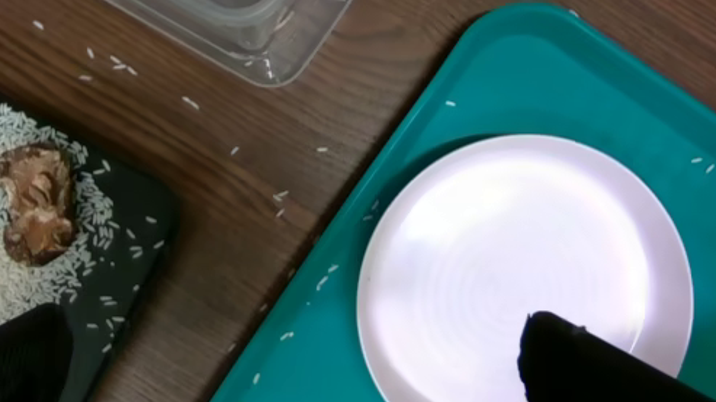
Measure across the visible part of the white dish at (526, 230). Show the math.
True span ≈ 19.1 cm
Opposite edges: (360, 328), (675, 226)
Span in pixels = sqrt((675 - 360)^2 + (328 - 226)^2) = 331 px
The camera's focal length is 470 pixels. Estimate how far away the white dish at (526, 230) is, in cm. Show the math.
Depth = focal length * true span / span in pixels = 470 * 19.1 / 331 = 27.1 cm
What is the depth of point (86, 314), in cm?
27.0
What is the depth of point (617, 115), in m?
0.281
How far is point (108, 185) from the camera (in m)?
0.270
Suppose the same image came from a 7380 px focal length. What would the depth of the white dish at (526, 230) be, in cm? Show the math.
Depth = focal length * true span / span in pixels = 7380 * 19.1 / 331 = 425.9 cm
